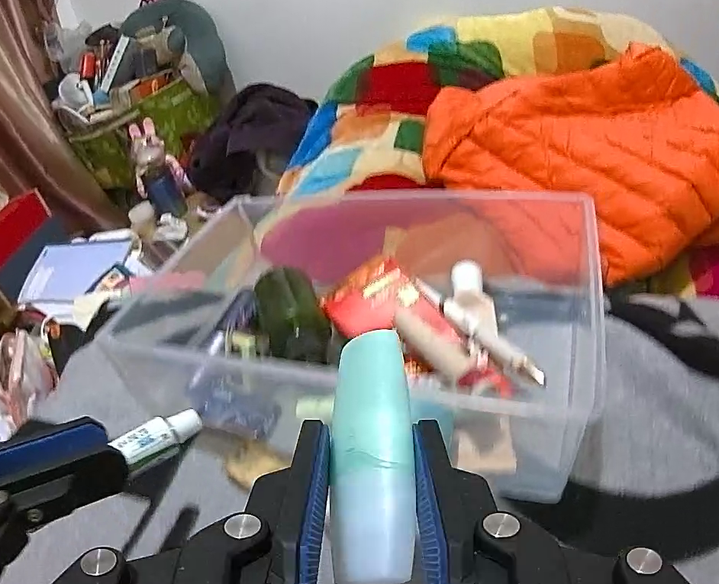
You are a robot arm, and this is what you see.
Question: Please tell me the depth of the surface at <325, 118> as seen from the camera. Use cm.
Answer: 84.2

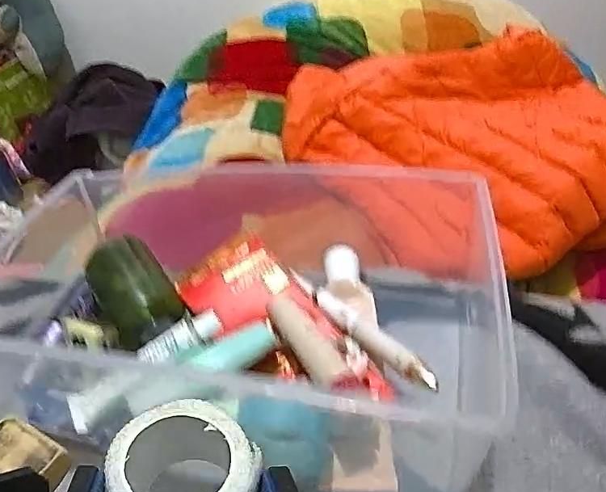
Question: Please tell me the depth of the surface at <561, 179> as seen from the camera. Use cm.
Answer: 42.8

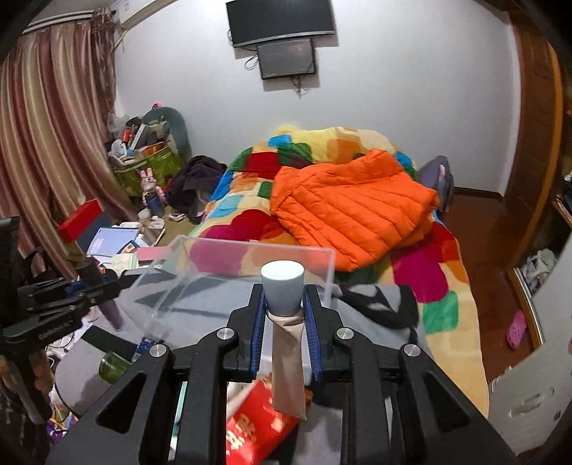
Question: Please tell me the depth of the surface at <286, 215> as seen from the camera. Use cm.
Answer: 57.7

